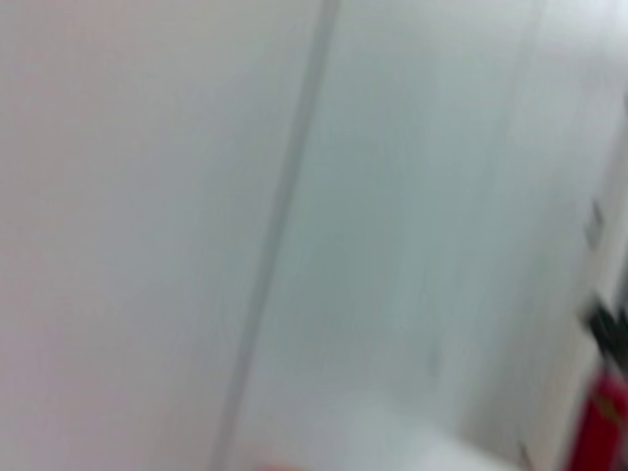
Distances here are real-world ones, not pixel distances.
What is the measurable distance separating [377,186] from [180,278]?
249 millimetres

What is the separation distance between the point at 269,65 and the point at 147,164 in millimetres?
109

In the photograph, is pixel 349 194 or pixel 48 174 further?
pixel 349 194

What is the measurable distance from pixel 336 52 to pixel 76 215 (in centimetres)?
23.1

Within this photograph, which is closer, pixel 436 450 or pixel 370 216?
pixel 370 216

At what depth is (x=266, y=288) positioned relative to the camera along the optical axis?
0.455 metres

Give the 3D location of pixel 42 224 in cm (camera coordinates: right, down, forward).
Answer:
(-12.6, -0.7, 28.7)

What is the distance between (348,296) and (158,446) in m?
0.241

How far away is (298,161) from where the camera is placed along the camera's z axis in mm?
439

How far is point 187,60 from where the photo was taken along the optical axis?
1.066ft

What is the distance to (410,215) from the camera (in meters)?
0.645

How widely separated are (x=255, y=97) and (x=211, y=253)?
0.341ft

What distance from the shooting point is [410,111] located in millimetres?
568

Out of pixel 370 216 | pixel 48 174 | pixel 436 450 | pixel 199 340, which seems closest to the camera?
pixel 48 174

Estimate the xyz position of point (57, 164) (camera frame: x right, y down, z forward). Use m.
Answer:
(-0.117, -0.035, 0.282)

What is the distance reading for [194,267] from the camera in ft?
1.243

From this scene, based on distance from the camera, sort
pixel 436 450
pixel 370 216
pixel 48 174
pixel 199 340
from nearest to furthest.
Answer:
pixel 48 174
pixel 199 340
pixel 370 216
pixel 436 450

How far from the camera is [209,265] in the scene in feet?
1.283

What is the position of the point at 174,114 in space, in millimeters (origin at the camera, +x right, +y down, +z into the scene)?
(-73, -68, 327)

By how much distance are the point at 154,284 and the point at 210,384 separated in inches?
4.37

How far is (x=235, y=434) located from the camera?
47.7 centimetres

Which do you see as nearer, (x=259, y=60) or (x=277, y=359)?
(x=259, y=60)

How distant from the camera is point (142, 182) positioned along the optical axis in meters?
0.324
